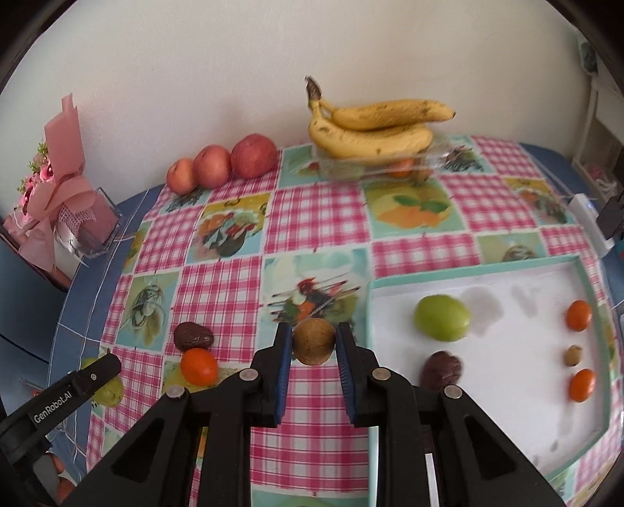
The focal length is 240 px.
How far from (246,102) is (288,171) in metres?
0.160

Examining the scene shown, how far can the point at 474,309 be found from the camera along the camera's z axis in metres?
0.192

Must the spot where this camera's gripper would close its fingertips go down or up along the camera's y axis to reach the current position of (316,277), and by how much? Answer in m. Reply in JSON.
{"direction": "up", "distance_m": 0.026}

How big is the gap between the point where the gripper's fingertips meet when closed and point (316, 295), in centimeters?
11.3

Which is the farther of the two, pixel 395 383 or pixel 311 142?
pixel 311 142

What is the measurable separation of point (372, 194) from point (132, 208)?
550 millimetres

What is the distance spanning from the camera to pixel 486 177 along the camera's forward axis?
28.3cm

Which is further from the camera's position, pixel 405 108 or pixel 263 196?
pixel 263 196

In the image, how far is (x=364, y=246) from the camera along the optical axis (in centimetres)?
25.4

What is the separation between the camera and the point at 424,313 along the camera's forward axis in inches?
6.99

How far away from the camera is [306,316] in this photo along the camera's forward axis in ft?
0.762

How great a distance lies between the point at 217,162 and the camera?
13.91 inches

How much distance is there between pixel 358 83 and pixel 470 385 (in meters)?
0.443

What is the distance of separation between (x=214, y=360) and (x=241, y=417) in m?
0.174

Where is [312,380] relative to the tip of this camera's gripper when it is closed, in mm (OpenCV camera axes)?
(0, 63, 69)

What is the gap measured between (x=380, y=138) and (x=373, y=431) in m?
0.308

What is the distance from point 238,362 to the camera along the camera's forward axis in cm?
21.9

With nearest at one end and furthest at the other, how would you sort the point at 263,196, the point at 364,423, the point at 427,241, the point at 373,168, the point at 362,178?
the point at 364,423, the point at 427,241, the point at 373,168, the point at 362,178, the point at 263,196

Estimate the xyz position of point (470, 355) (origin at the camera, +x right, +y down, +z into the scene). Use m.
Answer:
(0.145, 0.079, 0.172)

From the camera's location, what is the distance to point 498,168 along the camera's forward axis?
0.947ft

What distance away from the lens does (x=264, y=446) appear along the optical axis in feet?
0.557

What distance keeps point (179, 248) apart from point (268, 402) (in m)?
0.322

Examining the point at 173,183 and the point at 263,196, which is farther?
the point at 173,183

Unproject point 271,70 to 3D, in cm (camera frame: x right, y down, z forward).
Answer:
(-6.6, -32.8, 29.4)

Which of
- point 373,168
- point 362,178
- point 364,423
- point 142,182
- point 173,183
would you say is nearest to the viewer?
point 364,423

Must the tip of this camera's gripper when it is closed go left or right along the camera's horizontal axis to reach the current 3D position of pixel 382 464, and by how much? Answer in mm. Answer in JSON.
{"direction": "right", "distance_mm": 17}

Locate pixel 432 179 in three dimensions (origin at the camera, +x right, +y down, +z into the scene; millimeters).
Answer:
(174, -126, 294)
